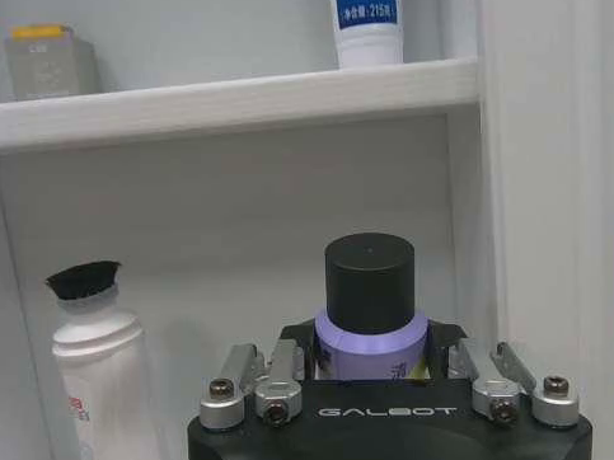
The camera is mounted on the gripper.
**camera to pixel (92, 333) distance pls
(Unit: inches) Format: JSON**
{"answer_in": 9}

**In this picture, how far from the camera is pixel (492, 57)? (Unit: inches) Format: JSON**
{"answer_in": 6}

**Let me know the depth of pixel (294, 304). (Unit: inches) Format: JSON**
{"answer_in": 12}

